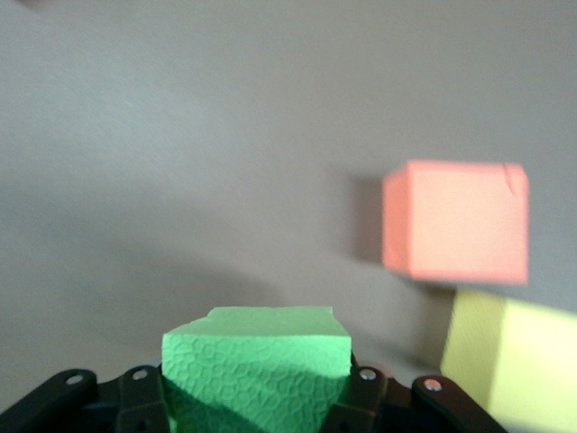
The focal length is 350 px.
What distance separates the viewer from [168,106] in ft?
0.83

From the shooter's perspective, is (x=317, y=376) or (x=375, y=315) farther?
(x=375, y=315)

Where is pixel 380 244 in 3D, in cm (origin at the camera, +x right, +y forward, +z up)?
(6.2, 24.2, -1.7)

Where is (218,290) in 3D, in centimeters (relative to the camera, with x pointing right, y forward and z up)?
(-5.1, 24.3, -4.9)

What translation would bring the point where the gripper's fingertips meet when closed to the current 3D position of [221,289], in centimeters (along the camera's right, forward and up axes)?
(-3.8, 7.9, 1.5)

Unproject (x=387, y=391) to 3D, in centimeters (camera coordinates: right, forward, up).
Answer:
(2.9, 10.5, -5.2)

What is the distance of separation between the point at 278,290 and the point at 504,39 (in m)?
0.24

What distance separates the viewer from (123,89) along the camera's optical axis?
254 millimetres

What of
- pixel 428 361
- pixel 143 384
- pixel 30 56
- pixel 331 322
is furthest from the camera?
pixel 30 56

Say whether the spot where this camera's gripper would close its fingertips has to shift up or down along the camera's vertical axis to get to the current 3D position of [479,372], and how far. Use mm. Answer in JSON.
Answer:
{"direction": "down", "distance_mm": 21}

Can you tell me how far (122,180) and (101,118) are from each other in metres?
0.05

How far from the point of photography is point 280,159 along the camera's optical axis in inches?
9.74

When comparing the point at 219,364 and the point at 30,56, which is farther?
the point at 30,56

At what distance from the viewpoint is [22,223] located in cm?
25.0

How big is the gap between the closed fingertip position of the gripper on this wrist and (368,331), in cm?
9.8

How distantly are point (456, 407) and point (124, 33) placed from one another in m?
0.30

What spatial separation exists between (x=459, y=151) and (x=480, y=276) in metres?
0.10

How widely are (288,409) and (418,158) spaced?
0.20 metres

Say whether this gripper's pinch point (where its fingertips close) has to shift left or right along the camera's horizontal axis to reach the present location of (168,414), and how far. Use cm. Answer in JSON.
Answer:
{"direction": "left", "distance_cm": 2.1}

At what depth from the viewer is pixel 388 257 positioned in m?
0.23

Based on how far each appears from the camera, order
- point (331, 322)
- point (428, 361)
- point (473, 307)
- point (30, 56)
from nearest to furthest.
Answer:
point (331, 322), point (473, 307), point (428, 361), point (30, 56)

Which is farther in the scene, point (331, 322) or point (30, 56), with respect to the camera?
point (30, 56)

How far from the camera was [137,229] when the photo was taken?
24.7 cm

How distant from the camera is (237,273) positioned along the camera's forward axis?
9.58 inches

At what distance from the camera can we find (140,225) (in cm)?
24.7

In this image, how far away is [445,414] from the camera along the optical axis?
0.300 feet

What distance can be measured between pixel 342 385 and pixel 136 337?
18.7 cm
